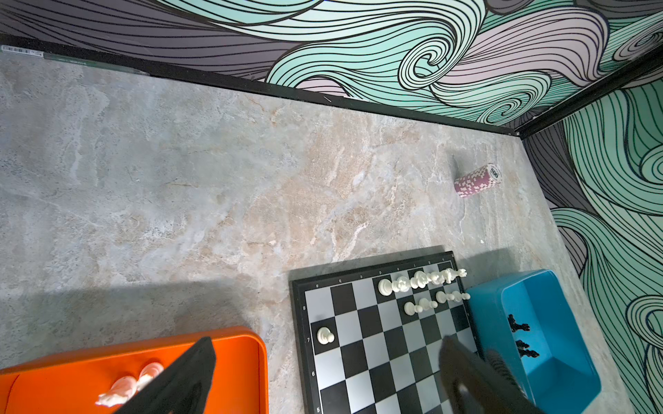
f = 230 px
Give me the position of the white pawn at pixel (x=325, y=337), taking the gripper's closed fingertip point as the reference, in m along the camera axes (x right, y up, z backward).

(0.000, -0.079, -0.166)

